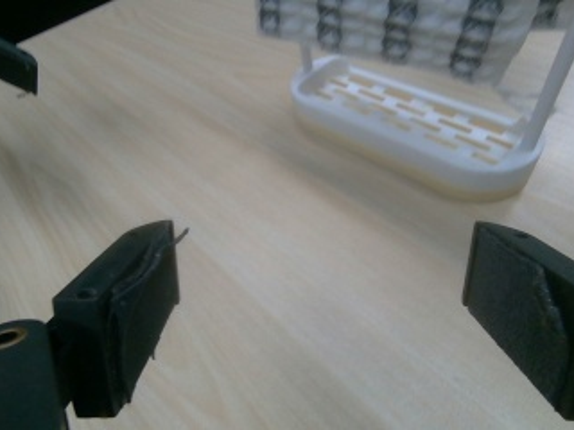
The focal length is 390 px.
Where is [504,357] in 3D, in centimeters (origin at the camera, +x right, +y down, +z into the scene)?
(9.4, 6.1, 16.7)

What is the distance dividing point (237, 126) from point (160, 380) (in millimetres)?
185

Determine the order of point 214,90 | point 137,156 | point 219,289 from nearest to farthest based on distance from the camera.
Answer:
point 219,289 → point 137,156 → point 214,90

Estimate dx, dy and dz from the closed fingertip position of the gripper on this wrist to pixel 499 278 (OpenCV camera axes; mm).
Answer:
(39, 8, -26)

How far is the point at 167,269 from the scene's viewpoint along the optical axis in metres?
0.088

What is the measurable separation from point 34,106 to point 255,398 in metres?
0.338

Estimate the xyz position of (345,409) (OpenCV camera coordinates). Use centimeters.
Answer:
(2.4, 8.2, 16.3)

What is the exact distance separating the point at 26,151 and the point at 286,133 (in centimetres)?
21.3

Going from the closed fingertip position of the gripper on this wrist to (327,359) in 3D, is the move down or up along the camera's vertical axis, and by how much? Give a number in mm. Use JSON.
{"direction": "down", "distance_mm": 59}

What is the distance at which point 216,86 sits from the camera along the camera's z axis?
0.333 m

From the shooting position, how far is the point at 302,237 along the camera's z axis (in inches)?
8.73

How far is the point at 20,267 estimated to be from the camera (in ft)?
0.774

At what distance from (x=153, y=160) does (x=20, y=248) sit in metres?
0.102

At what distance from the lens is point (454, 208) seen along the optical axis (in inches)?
8.65

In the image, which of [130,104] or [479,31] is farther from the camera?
[130,104]

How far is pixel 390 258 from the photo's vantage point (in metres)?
0.205

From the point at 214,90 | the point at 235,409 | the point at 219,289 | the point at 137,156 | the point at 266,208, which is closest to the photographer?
the point at 235,409

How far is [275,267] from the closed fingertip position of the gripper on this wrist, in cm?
10.3

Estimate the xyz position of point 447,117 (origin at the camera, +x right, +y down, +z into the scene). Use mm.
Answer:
(103, -63, 249)

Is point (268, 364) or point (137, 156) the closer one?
point (268, 364)

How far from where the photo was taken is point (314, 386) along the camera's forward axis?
170 millimetres

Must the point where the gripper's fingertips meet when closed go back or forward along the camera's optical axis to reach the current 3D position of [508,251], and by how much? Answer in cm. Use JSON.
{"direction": "back", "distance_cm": 2.9}

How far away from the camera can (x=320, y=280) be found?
203mm

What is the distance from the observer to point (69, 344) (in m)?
0.063

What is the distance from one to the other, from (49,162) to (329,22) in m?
0.236

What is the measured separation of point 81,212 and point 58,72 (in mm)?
218

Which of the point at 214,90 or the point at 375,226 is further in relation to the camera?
the point at 214,90
